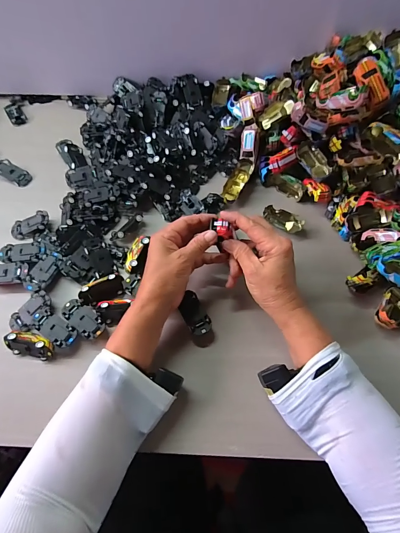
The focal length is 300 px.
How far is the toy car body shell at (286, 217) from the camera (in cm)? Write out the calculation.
Endpoints: (263, 210), (303, 230)
Real size ~ 7.0 cm
Size in the image = sqrt((303 - 263)**2 + (230 - 210)**2) = 45 px
Depth = focal length * real size / size in the image = 300 * 7.0 / 45 = 46.7 cm
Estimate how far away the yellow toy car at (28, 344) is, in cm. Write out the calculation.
Endpoints: (3, 339), (54, 350)
Real size ~ 6.6 cm
Size in the image = sqrt((54 - 3)**2 + (350 - 339)**2) = 52 px
Depth = focal length * real size / size in the image = 300 * 6.6 / 52 = 38.1 cm
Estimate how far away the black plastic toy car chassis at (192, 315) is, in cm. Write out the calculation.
Endpoints: (185, 291), (209, 332)
Real size ~ 6.2 cm
Size in the image = sqrt((209 - 185)**2 + (332 - 291)**2) = 48 px
Depth = focal length * real size / size in the image = 300 * 6.2 / 48 = 38.8 cm
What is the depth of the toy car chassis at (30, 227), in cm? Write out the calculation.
Endpoints: (11, 235), (49, 217)
Real size ~ 6.5 cm
Size in the image = sqrt((49 - 11)**2 + (235 - 217)**2) = 42 px
Depth = focal length * real size / size in the image = 300 * 6.5 / 42 = 46.4 cm
